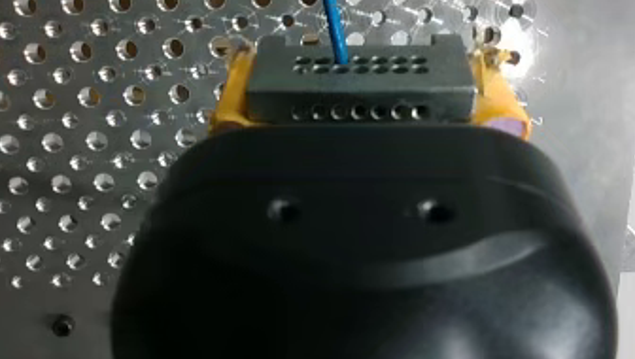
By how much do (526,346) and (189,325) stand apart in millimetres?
43

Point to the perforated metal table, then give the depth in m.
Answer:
(53, 133), 0.264 m

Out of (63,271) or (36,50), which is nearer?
(36,50)

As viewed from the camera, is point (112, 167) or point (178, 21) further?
point (112, 167)

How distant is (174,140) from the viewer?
0.870 ft

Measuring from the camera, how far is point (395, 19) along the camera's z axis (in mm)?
248

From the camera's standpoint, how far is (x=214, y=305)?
0.073 meters

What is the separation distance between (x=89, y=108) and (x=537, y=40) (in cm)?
20.4

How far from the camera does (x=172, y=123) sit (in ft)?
0.861

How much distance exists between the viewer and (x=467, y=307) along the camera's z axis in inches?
2.71

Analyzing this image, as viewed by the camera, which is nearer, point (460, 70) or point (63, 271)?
point (460, 70)

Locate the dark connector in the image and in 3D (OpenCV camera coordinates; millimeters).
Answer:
[360,80], at (9, -21, 121)

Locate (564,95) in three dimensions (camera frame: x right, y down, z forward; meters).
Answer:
(0.114, -0.039, 0.258)

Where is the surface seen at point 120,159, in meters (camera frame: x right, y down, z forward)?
(-0.092, -0.009, 0.269)

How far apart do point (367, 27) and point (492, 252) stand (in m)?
0.193

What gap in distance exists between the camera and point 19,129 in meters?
0.264

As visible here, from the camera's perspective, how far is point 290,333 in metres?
0.068

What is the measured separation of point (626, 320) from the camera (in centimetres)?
31.8

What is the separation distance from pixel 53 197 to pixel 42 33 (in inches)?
2.99
